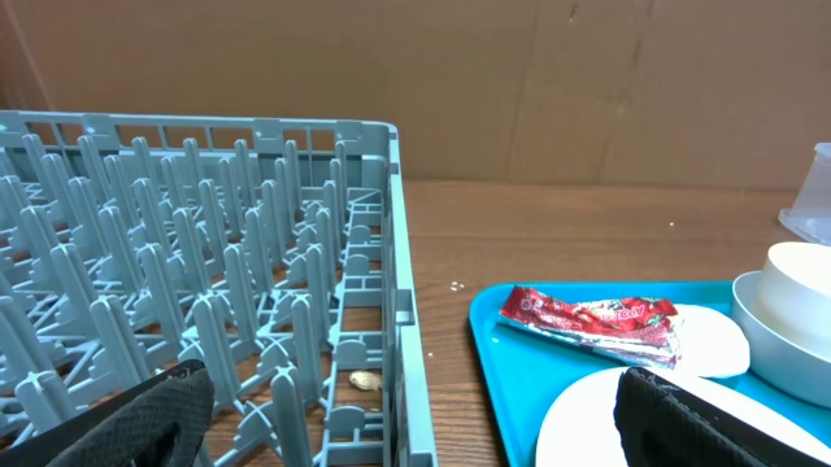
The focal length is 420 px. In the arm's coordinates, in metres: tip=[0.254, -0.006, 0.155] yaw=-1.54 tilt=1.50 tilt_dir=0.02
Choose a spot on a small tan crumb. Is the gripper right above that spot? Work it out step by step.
Small tan crumb: at (366, 379)
Spot straight below the gripper: below the picture
Gap right in the picture: about -0.023 m
Gap up in the picture: about 0.135 m
Picture right, in the arm's axes = (cos(yaw), sin(yaw)) = (cos(-1.54), sin(-1.54)) = (0.031, -1.000)
Picture up, in the arm's axes = (-sin(yaw), cos(yaw)) = (1.000, 0.031)
Move = gap right * picture right + gap up * picture up = -0.023 * (0.031, -1.000) + 0.135 * (1.000, 0.031) = (0.134, 0.027) m
Target = tip + move = (0.254, -0.006) + (0.134, 0.027) = (0.388, 0.021) m
Distance to move = sqrt(0.134^2 + 0.027^2) = 0.137 m
Lined up (within 0.02 m)? 0.137 >= 0.02, so no
